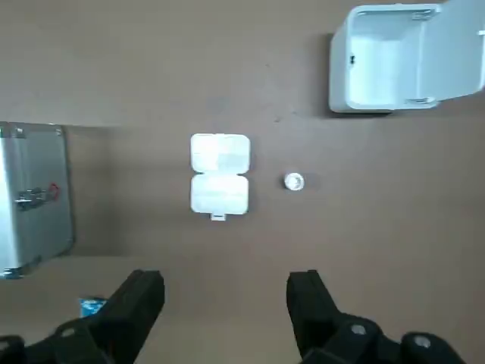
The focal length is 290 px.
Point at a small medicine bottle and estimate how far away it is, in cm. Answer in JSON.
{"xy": [293, 180], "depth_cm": 56.5}
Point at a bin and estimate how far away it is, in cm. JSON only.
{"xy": [394, 59], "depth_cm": 53.8}
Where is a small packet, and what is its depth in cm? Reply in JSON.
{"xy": [91, 305], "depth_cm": 63.8}
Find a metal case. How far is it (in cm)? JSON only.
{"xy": [33, 196], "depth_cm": 47.3}
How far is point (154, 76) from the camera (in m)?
0.560
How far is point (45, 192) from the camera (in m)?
0.496
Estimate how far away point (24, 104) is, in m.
0.576
